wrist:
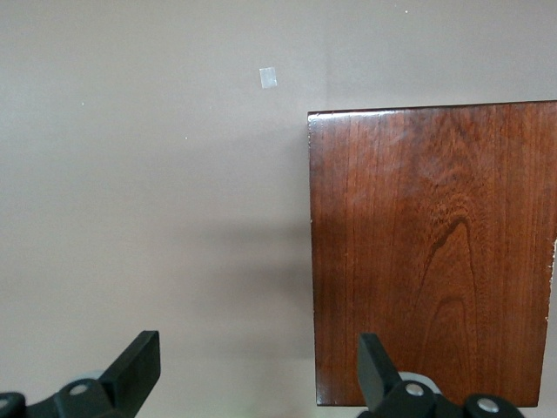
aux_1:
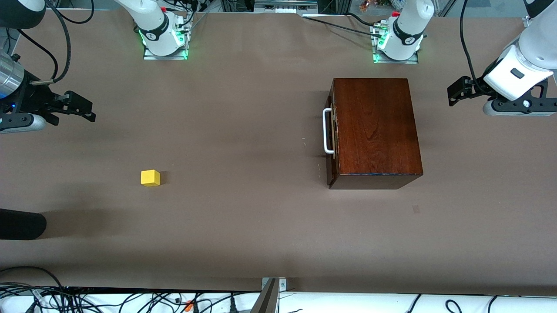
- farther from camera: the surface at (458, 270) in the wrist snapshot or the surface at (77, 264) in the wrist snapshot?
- The surface at (77, 264) in the wrist snapshot is further.
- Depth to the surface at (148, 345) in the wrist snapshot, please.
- I'd estimate 13.8 cm.
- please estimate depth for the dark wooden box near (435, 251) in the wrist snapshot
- 35.6 cm, roughly.
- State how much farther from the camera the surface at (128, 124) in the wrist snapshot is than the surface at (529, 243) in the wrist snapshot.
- About 21.3 cm further away.
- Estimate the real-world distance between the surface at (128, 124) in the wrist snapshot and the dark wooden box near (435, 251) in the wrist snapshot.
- 50.3 cm
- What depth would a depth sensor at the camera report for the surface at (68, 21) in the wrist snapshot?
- About 53.5 cm.
